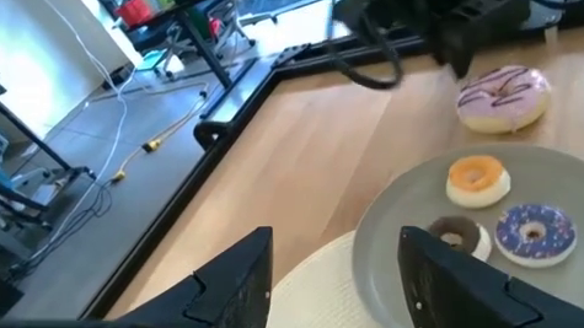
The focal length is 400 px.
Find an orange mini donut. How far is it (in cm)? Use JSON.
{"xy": [480, 178], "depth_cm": 32.9}
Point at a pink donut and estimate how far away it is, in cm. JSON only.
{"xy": [504, 98], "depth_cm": 39.1}
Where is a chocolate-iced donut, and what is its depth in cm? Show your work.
Location: (460, 232)
Opposite edges: (438, 220), (490, 251)
Size in pixels = √((490 − 438)² + (251 − 220)²) = 61 px
True size ≈ 4.4 cm
Depth = focal length × true size ÷ size in pixels = 400 × 4.4 ÷ 61 = 28.9 cm
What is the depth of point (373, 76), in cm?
59.0
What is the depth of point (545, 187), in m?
0.31
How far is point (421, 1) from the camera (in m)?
0.32
